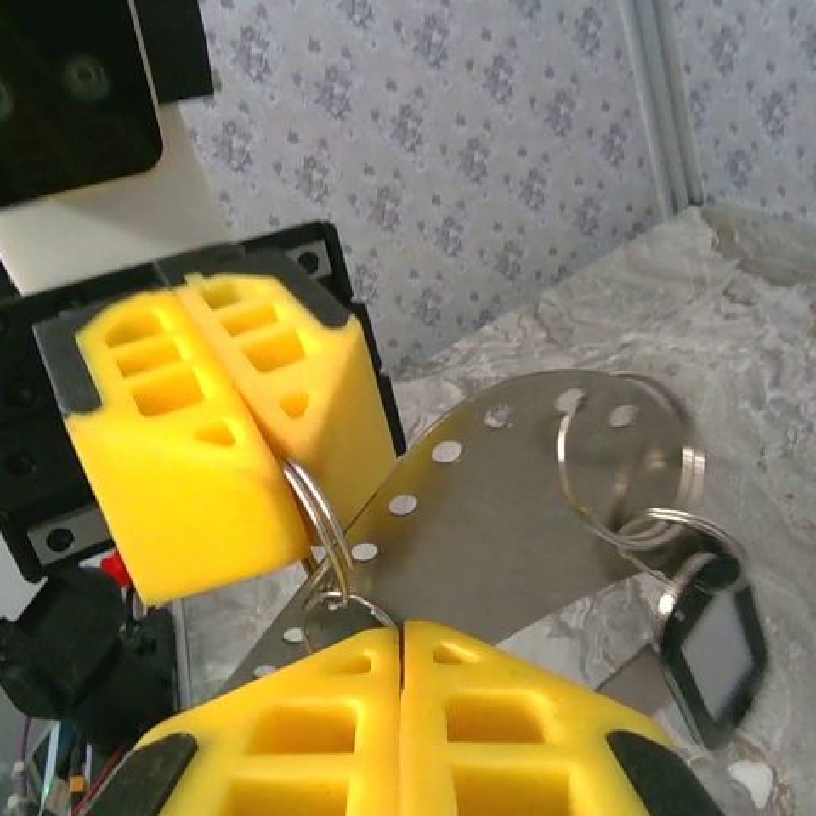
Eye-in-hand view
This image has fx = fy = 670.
Exercise: find the lateral displacement from the fingertips to the perforated steel tag at [519, 510].
[1] left: 0.9 inches
[2] right: 0.9 inches
[2]
vertical offset of the perforated steel tag at [519, 510] from the tool axis in the gripper's frame?
Up: 0.1 inches.
Is the perforated steel tag at [519, 510] beyond where the jaws end up after a 0.6 inches advance along their pointing direction?
[1] Yes
[2] No
[1]
